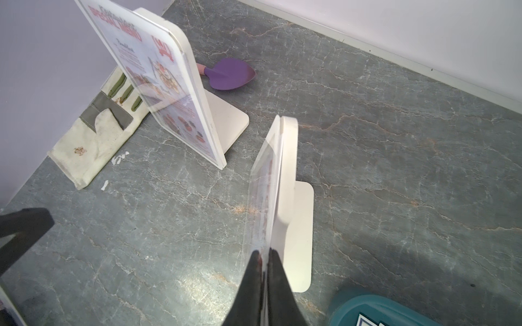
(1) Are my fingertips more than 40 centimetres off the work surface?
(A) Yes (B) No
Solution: (B)
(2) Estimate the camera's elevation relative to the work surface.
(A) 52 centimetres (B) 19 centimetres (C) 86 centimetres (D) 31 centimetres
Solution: (D)
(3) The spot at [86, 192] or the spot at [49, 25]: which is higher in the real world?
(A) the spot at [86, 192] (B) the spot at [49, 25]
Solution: (B)
